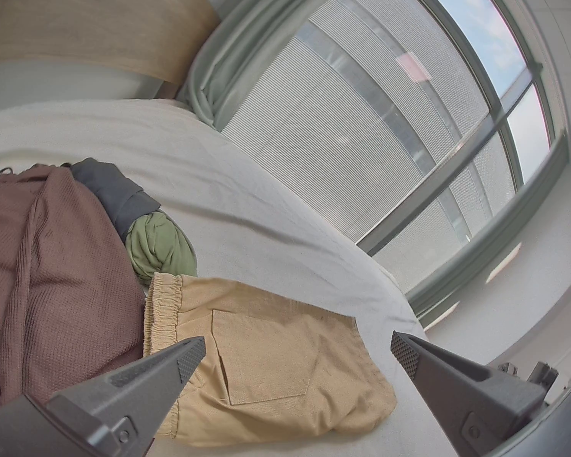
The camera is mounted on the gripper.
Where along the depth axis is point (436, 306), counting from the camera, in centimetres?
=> 155.9
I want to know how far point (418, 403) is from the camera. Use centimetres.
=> 37.8
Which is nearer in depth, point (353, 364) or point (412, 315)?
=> point (353, 364)
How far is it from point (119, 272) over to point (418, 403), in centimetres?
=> 76.7
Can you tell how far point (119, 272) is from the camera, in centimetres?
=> 17.9
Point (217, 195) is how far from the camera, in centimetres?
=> 50.3
